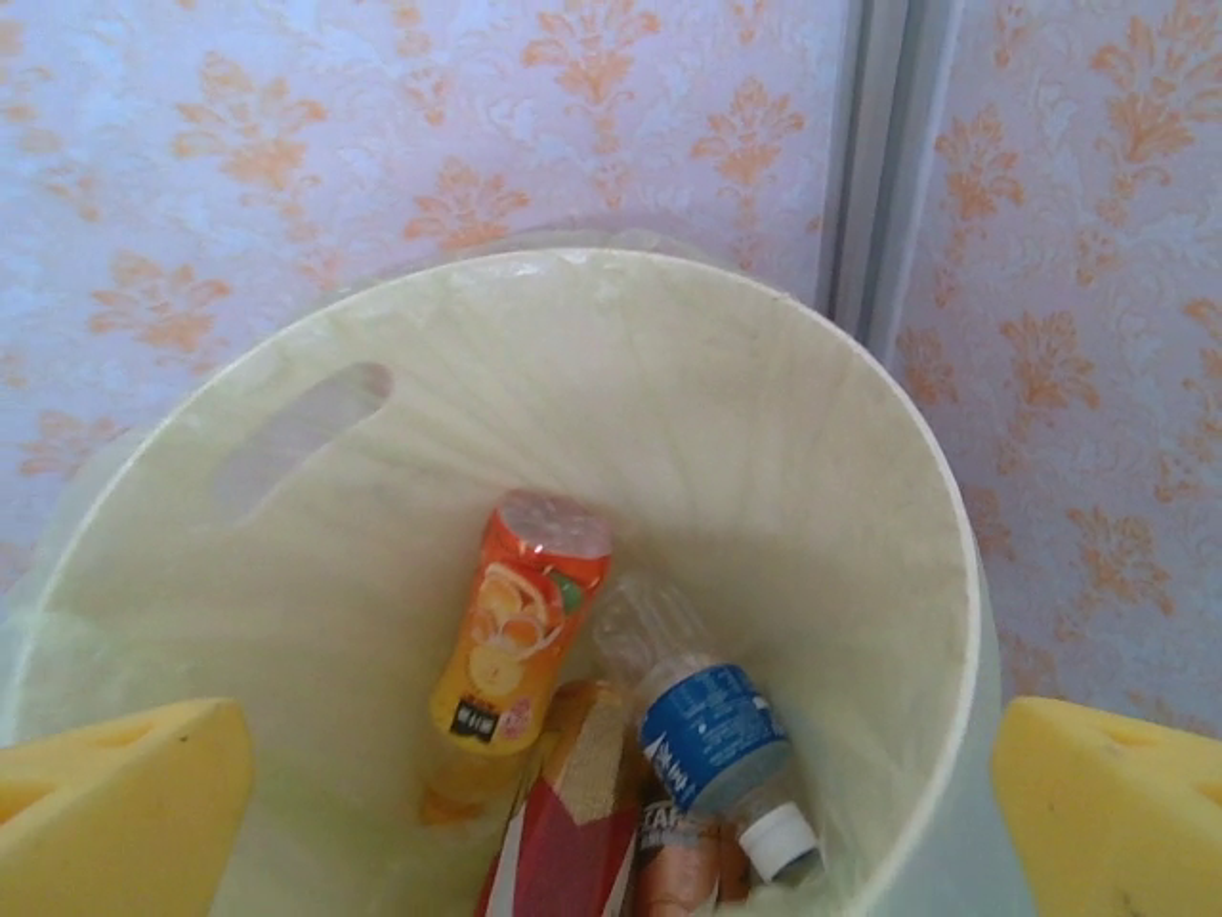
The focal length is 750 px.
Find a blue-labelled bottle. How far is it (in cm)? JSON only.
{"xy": [715, 744], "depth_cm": 34.1}
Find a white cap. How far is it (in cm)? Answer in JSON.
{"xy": [778, 839], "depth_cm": 32.6}
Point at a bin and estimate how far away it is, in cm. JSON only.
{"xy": [273, 558], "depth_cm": 29.7}
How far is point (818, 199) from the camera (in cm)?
40.7
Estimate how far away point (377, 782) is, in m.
0.359
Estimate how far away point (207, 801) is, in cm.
8.5
